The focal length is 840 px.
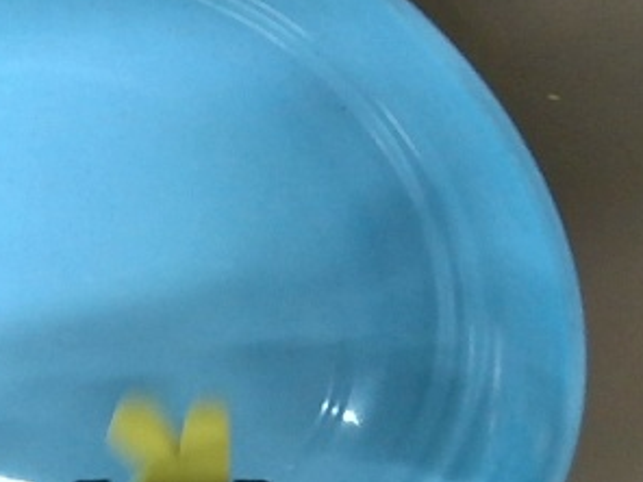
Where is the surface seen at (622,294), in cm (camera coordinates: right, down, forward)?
(5.8, 1.0, 17.1)

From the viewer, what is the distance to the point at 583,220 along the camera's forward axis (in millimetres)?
164

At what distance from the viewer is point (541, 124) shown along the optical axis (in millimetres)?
154

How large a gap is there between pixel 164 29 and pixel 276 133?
2.6cm

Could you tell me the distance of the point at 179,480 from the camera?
0.154m

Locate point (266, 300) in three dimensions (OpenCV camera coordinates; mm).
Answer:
(-11, 11, 161)

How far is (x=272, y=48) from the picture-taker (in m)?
0.134

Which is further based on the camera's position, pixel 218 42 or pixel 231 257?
pixel 231 257

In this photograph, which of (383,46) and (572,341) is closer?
(383,46)

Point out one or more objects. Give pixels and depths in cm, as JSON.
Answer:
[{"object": "blue plate", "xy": [64, 113], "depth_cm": 14.4}]

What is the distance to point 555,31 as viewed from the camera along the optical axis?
147mm

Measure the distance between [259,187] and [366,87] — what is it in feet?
0.093

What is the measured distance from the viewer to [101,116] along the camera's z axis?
14.4cm

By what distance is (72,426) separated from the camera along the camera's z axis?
0.578ft

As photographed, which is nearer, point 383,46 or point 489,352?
point 383,46

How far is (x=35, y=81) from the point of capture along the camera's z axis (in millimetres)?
141

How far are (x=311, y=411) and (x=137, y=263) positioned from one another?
4.7 cm

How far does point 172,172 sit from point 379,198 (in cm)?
3.7
